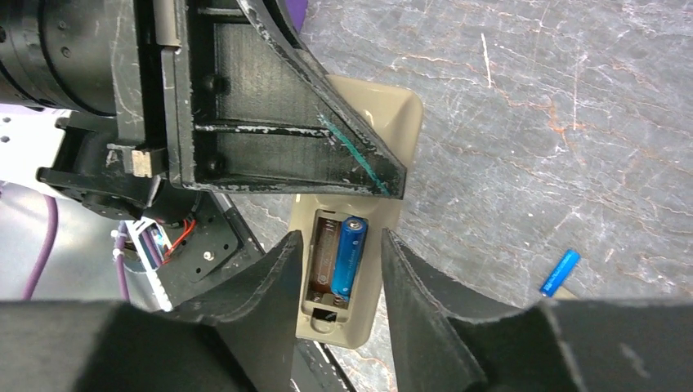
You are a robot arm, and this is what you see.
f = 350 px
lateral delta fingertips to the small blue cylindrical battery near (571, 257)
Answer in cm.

right by 18.6

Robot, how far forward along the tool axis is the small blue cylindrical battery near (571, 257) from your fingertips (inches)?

2.4

